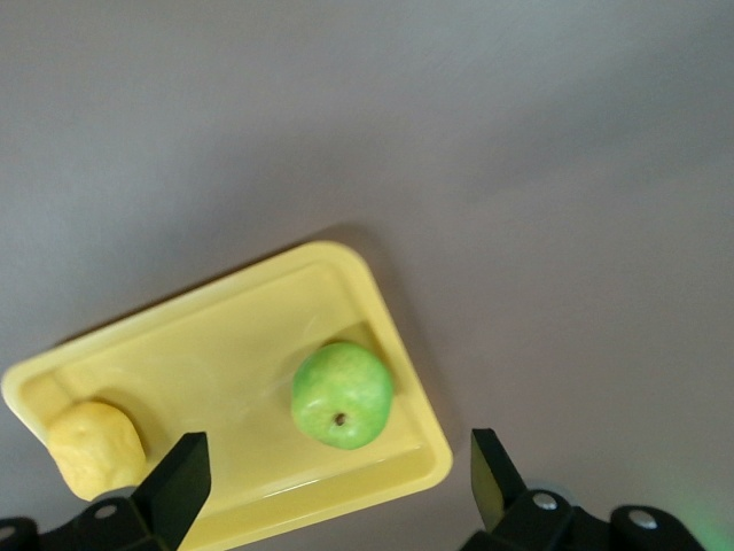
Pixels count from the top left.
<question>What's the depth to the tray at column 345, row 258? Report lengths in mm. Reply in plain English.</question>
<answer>The depth of the tray at column 345, row 258 is 322mm.</answer>
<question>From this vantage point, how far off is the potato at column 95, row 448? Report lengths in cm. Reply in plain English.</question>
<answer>The estimated depth of the potato at column 95, row 448 from the camera is 36.5cm.</answer>
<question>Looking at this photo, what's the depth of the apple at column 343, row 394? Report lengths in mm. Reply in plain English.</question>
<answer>Seen from the camera, the apple at column 343, row 394 lies at a depth of 323mm.</answer>
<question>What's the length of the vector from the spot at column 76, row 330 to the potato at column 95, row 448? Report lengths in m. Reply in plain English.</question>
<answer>Between the spot at column 76, row 330 and the potato at column 95, row 448, the distance is 0.101m.</answer>
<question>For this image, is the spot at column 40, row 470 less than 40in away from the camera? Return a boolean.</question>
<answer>True</answer>
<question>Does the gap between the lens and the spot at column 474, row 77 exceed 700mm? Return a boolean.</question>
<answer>False</answer>
